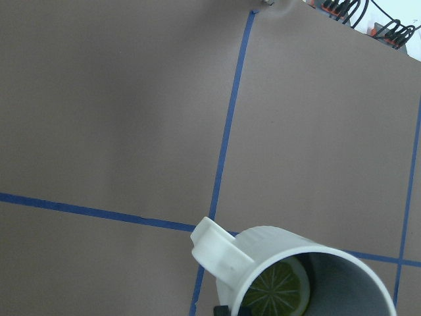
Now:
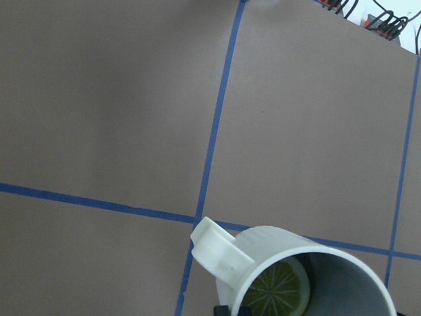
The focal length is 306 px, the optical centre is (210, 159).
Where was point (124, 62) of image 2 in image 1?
[137, 75]
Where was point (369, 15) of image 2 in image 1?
[375, 23]
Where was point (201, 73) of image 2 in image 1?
[212, 84]
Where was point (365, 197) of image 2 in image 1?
[374, 205]
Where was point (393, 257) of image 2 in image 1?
[403, 266]
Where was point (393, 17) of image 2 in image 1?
[400, 25]
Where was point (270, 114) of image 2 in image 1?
[280, 124]
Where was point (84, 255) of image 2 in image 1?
[98, 266]
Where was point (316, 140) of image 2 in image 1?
[326, 149]
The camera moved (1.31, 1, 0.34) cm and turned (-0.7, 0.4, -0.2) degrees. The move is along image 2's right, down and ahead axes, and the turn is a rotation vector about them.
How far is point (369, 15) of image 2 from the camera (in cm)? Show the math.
In image 1: (375, 23)
Lens distortion: small
Without the rotation = (375, 23) rotated by (0.7, -0.4, 0.2) degrees = (374, 20)
Shift in x = 374 − 369 = 5 px, too small to triangulate
Depth by eye ≈ 69.3 cm
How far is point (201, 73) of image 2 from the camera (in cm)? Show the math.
In image 1: (212, 84)
Lens distortion: small
Without the rotation = (212, 84) rotated by (0.7, -0.4, 0.2) degrees = (210, 80)
Shift in x = 210 − 201 = 9 px, too small to triangulate
Depth by eye ≈ 45.3 cm
